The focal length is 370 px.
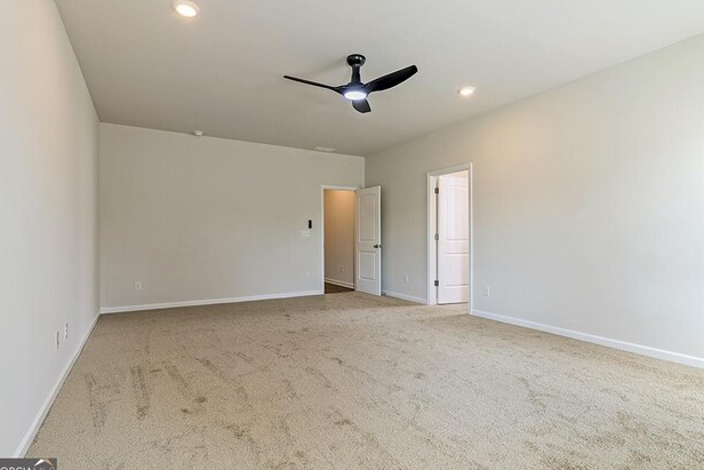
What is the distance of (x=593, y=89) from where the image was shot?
148 inches

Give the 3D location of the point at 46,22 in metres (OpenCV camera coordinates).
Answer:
(-1.95, -1.36, 2.37)

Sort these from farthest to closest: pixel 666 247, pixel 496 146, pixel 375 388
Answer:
pixel 496 146
pixel 666 247
pixel 375 388

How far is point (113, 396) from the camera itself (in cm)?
249

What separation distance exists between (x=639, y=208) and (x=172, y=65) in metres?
4.52

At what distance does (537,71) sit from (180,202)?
16.6ft

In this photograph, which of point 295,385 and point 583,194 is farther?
point 583,194

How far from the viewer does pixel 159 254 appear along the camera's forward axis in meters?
5.57

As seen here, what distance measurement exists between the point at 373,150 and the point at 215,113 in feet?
9.84

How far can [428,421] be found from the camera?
7.07 ft

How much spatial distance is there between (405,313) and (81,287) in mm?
3783

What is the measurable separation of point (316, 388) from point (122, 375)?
5.08 feet

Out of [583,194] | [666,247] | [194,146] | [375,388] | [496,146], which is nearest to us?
[375,388]

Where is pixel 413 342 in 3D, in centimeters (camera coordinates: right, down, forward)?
(62, 110, 379)

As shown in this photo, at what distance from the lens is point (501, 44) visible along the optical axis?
124 inches

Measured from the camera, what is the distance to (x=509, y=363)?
3.16 metres

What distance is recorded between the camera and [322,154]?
7.03 metres

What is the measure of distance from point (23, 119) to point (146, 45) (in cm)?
156

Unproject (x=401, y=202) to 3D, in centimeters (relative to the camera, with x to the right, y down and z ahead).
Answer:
(86, -55, 647)

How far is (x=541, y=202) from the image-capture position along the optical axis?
14.0 feet

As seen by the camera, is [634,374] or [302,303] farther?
[302,303]

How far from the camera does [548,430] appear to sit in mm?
2056

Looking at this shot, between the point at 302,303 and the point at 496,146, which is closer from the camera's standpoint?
the point at 496,146
